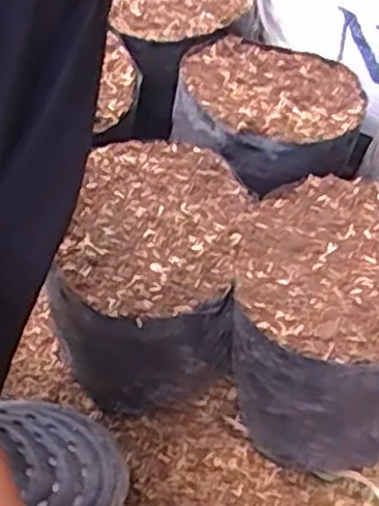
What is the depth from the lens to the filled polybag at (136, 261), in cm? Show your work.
Edge pixels: (148, 141), (148, 412)
Physical span parallel to the image plane ≈ 21.2 cm
Apparent span = 412 - 141 = 271 px
Focal length ≈ 760 px
Distance from the camera = focal length × physical span / apparent span = 760 × 21.2 / 271 = 59.5 cm
